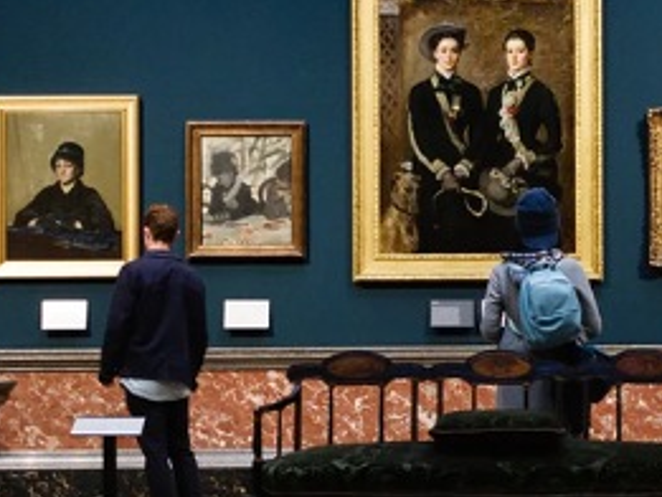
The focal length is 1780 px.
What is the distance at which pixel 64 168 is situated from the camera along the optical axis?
11.4 meters

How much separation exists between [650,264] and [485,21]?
1.85 meters

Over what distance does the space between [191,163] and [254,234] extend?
1.95 feet

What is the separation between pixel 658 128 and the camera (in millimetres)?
11023

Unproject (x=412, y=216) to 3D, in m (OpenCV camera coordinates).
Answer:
(0.51, -0.20, 11.18)

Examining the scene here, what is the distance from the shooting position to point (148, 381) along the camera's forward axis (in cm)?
948

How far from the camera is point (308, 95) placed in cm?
1132

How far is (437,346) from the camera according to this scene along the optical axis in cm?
1113

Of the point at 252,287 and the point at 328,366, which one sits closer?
the point at 328,366

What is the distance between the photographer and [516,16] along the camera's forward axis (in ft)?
36.6

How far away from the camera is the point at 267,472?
804cm

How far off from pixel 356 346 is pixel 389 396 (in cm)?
42

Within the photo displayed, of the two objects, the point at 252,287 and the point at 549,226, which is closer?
the point at 549,226

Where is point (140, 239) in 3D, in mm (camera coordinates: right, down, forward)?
(-1187, -53, 11340)

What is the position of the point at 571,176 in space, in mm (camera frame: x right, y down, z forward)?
(1511, -456, 11099)

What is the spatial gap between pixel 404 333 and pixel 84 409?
6.81 feet

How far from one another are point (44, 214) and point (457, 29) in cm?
285

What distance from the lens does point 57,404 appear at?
11.4 meters

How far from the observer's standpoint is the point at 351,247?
36.9 feet

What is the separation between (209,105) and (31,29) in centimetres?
124
